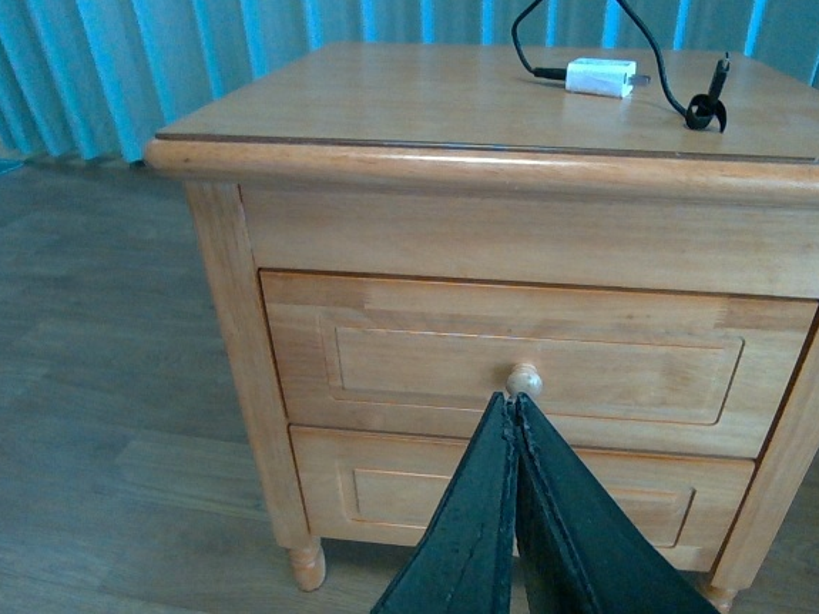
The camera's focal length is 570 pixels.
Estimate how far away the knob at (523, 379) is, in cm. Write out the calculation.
Physical size ≈ 2.4 cm
Edge pixels: (508, 378), (543, 382)
Apparent size = √((543 − 508)² + (382 − 378)²) = 35 px
Depth = focal length × physical size / apparent size = 570 × 2.4 / 35 = 39.1 cm
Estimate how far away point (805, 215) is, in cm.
32.3
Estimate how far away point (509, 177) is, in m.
0.313
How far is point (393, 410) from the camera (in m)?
0.435
